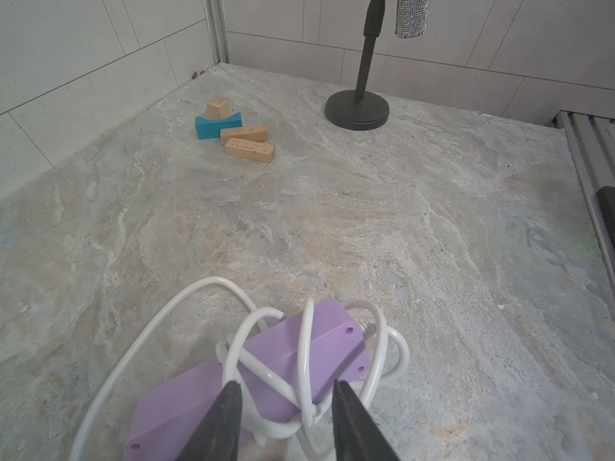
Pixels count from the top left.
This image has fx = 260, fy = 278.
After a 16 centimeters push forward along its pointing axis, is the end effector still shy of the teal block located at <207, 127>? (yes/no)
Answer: yes
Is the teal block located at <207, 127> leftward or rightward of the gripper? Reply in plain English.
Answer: The lateral correction needed for the teal block located at <207, 127> is to the left.
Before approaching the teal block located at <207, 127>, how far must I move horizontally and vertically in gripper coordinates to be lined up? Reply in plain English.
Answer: To line the gripper up with the teal block located at <207, 127> in its own frame, it should move 13.0 centimeters to the left and 5.3 centimeters up.
